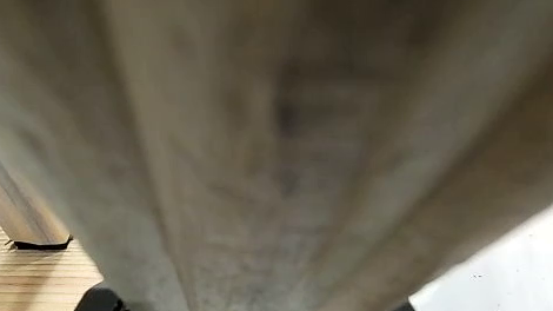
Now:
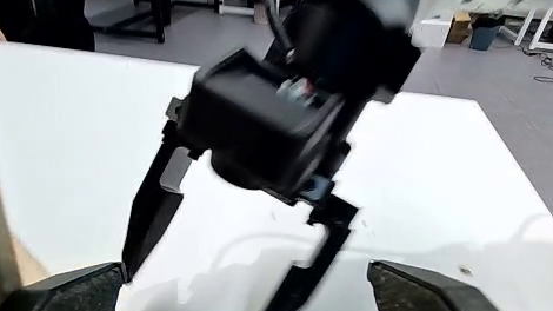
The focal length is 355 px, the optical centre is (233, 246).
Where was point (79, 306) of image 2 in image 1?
on the gripper
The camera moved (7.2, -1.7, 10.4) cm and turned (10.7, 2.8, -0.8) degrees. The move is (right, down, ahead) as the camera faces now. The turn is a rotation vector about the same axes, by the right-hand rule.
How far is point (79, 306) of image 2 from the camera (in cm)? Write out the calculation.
Same point in image 1: it moves with the camera, so can't triangulate
Depth by eye ~ 7.5 cm
